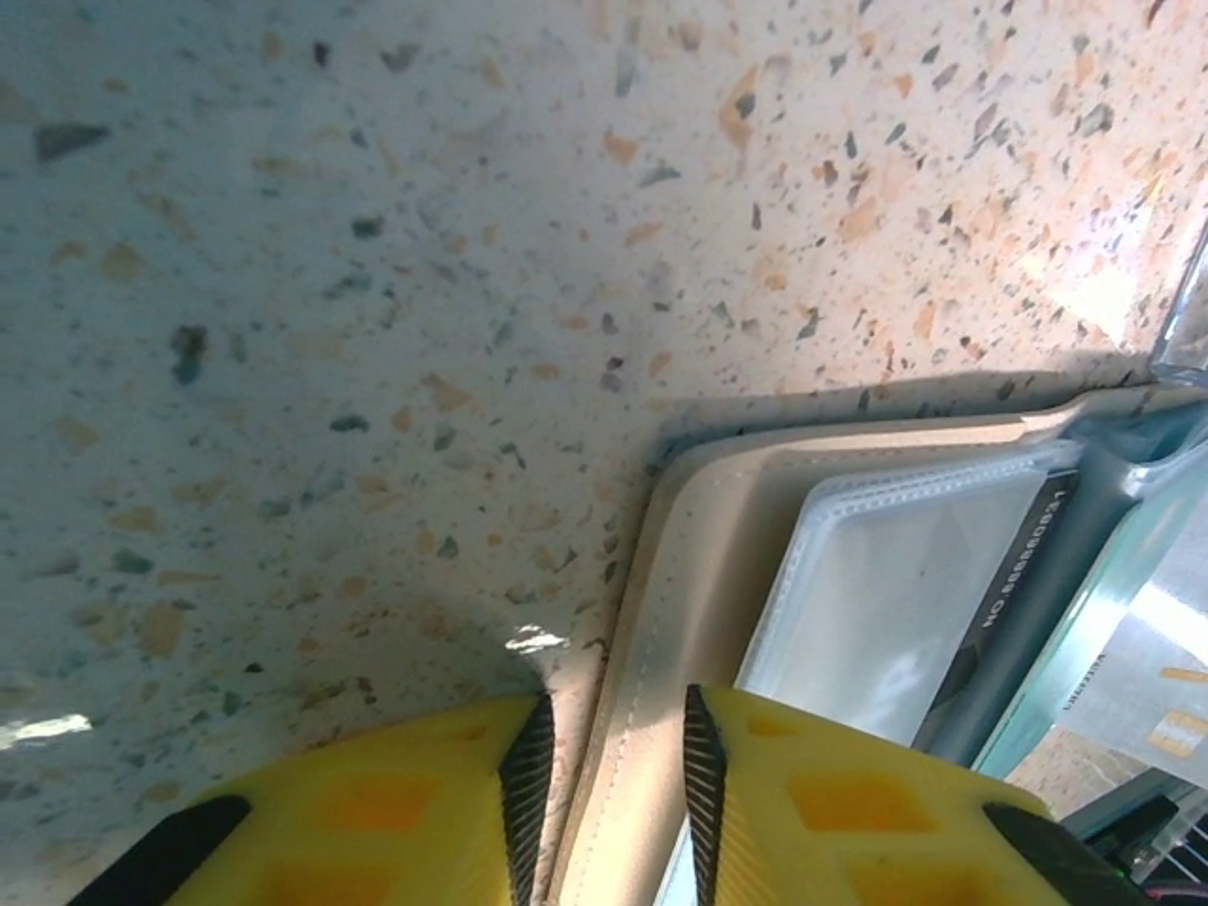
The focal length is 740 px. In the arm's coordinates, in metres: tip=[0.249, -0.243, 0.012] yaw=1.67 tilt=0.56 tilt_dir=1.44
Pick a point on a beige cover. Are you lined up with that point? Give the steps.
Beige cover: pixel (723, 510)
Spot straight below the gripper: (613, 721)
Error right in the image ≈ 0.013 m
Error up in the image ≈ 0.030 m
Image right, in the arm's axes = (cos(yaw), sin(yaw)) = (cos(1.67), sin(1.67)) = (-0.099, 0.995)
Image up, in the arm's axes = (-sin(yaw), cos(yaw)) = (-0.995, -0.099)
Move = error right * image right + error up * image up = 0.013 * (-0.099, 0.995) + 0.030 * (-0.995, -0.099) = (-0.031, 0.010) m
New position = tip + move = (0.249, -0.243) + (-0.031, 0.010) = (0.218, -0.233) m
Distance to move = sqrt((-0.031)^2 + 0.010^2) = 0.033 m
Lined up (within 0.02 m)? 0.033 >= 0.02, so no
